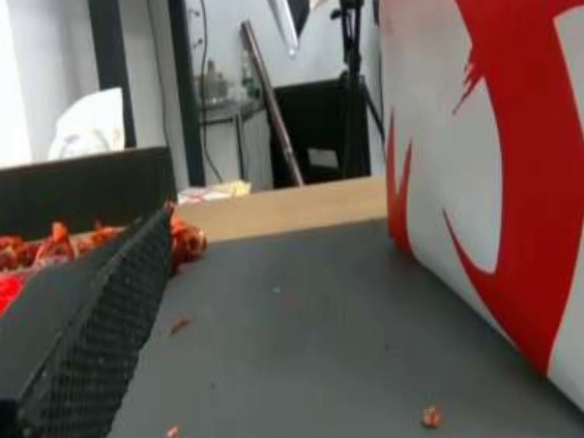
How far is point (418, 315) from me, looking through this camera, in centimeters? Point (418, 315) sits about 33cm away.
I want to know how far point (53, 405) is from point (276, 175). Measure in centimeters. It comes to 258cm.
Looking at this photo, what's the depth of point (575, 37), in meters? 0.19m or so.
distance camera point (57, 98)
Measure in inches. Looks like 35in.
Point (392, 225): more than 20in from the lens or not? no
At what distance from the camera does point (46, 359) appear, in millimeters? 81mm.
